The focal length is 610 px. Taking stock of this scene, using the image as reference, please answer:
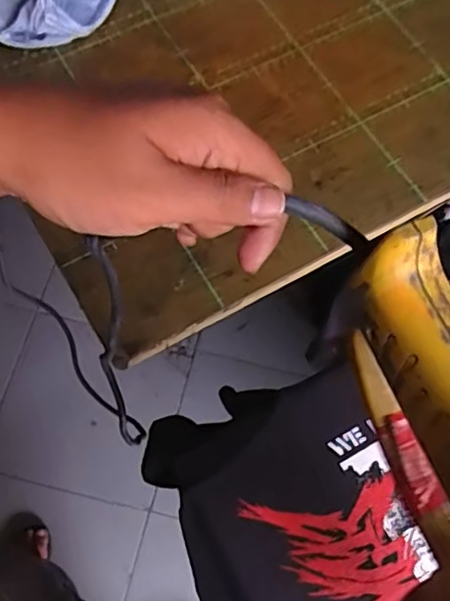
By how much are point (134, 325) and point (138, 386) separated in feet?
3.093

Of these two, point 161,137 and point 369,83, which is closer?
point 161,137

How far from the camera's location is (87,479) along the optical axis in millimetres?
1332

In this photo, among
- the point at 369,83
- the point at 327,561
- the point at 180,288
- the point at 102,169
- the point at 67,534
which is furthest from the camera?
the point at 67,534

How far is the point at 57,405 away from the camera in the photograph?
4.552 feet

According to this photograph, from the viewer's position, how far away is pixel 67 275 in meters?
0.508

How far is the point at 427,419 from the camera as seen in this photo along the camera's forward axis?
237 millimetres

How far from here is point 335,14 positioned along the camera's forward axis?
61.3cm

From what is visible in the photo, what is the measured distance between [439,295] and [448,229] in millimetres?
1019

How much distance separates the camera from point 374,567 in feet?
1.332

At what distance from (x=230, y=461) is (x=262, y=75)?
35.6cm

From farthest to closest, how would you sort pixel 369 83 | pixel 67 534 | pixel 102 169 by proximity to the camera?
pixel 67 534, pixel 369 83, pixel 102 169

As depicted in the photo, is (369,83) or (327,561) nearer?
(327,561)

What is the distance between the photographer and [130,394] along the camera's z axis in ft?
4.571

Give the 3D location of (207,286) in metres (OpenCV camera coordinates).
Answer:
(-0.015, -0.008, 0.508)

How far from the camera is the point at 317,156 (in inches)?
21.89

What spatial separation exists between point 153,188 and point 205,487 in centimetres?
26.8

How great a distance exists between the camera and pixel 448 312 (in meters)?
0.239

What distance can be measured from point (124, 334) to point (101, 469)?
94.1cm

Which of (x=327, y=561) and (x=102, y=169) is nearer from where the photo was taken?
(x=102, y=169)

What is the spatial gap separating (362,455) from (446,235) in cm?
85.7

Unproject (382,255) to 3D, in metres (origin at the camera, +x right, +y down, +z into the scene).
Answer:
(0.059, -0.015, 0.237)

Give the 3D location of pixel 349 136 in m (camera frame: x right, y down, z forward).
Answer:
(0.108, -0.138, 0.565)
